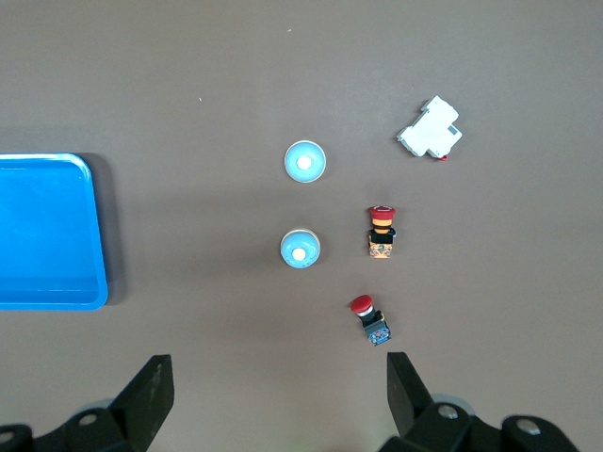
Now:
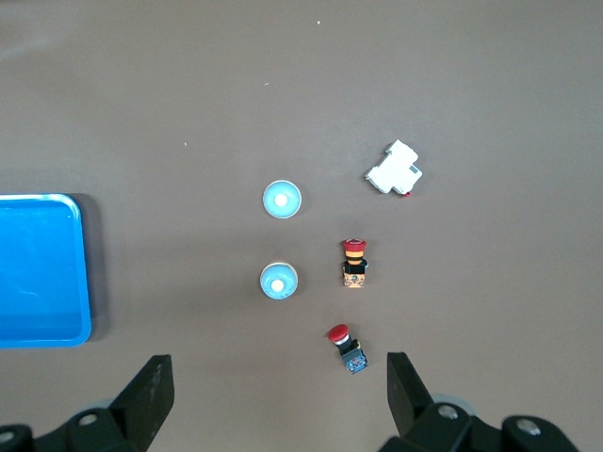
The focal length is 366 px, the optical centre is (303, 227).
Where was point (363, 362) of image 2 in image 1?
[386, 334]
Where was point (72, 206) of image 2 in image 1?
[82, 167]
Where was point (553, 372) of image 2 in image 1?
[588, 350]
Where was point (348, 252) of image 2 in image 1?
[375, 220]
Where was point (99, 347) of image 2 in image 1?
[116, 312]
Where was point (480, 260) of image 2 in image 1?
[518, 231]
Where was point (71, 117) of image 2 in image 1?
[76, 68]
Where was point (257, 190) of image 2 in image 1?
[278, 151]
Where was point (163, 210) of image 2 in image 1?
[178, 172]
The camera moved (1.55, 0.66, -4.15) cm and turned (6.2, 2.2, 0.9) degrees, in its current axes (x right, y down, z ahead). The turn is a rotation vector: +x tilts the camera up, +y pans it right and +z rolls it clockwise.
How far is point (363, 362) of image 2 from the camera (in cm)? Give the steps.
In image 1: (386, 334)
Lens distortion: small
Without the rotation = (386, 334) rotated by (-6.2, -2.2, -0.9) degrees = (376, 376)
Shift in y = 376 - 362 = 14 px
Pixels from centre = 376 - 227 = 149 px
Depth = (focal length * move down - pixels from centre * move ahead) / shift = (366 * 0.66 - 149 * (-4.15)) / 14 = (241.56 - (-618.35)) / 14 = 859.91 / 14 = 61.4 cm
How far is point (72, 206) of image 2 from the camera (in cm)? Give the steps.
In image 1: (82, 167)
Lens distortion: small
Without the rotation = (82, 167) rotated by (-6.2, -2.2, -0.9) degrees = (64, 210)
Shift in x = 64 - 72 = -8 px, too small to triangulate
Depth ≈ 59.0 cm
